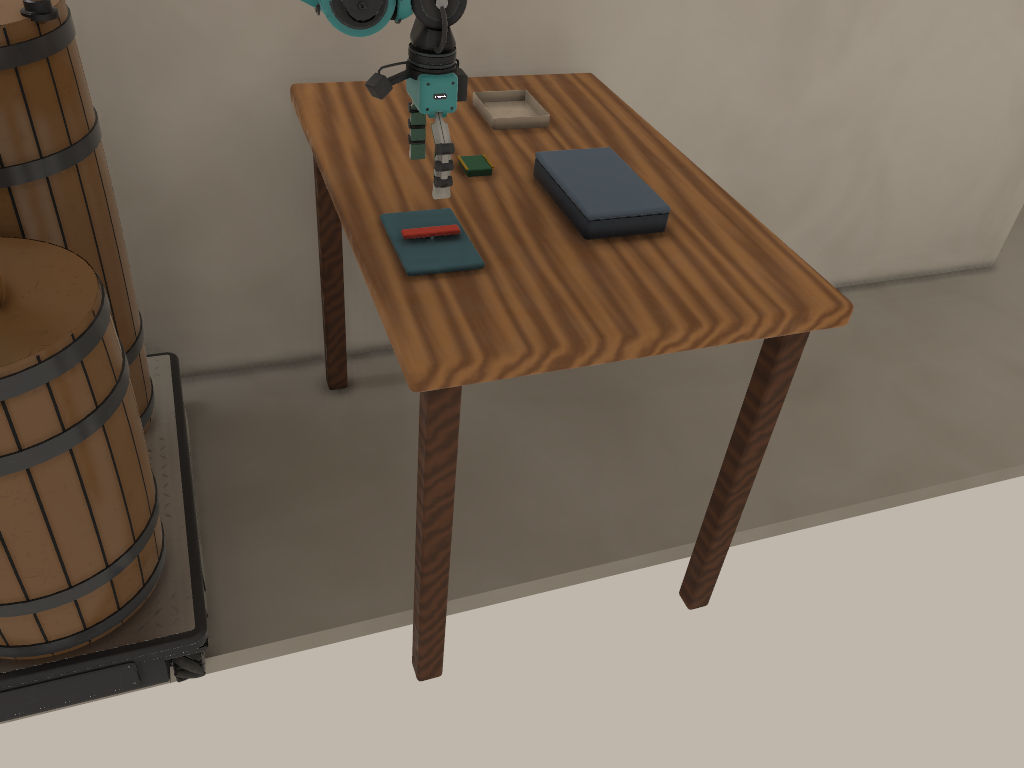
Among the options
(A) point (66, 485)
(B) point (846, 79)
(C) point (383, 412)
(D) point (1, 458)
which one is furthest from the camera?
(B) point (846, 79)

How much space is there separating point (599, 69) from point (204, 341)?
1.193 meters

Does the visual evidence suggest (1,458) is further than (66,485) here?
No

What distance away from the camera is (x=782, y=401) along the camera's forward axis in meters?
1.454

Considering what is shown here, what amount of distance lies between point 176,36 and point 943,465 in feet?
6.785

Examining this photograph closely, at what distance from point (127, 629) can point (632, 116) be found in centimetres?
138.5

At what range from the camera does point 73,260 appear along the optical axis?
1.286 meters

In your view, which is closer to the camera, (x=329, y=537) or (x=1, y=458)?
(x=1, y=458)

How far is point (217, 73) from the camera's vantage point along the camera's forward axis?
1.800 m

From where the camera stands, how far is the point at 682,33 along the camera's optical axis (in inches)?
83.06

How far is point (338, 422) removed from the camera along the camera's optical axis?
2.152m

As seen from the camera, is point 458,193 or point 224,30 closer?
point 458,193

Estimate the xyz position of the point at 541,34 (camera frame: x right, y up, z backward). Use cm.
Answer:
(6.8, 80.6, -198.8)

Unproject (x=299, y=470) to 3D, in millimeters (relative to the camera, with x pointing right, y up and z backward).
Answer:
(-496, -202, -2012)

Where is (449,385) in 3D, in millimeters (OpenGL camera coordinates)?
(-82, -2, -1127)

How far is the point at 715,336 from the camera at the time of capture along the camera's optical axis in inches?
48.96

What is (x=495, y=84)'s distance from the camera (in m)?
1.897

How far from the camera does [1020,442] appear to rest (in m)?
2.333

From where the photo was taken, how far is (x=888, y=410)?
2.391 meters

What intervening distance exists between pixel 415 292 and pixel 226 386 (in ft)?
3.829

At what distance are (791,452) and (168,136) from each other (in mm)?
1658

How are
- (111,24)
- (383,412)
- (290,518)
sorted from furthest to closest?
1. (383,412)
2. (290,518)
3. (111,24)

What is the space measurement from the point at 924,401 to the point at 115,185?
2.158 m
